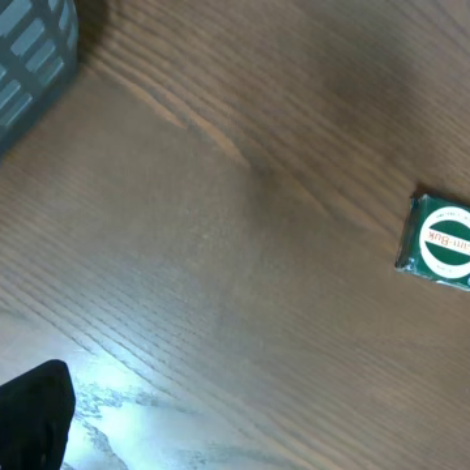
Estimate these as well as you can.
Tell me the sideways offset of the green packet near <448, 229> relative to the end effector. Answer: 13.7 cm to the right.
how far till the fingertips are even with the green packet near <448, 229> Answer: Approximately 23.0 cm.
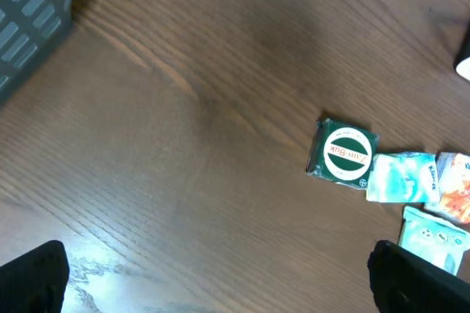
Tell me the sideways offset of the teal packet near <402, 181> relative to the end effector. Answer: 20.0 cm to the right.
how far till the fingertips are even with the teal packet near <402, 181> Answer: Approximately 21.3 cm.
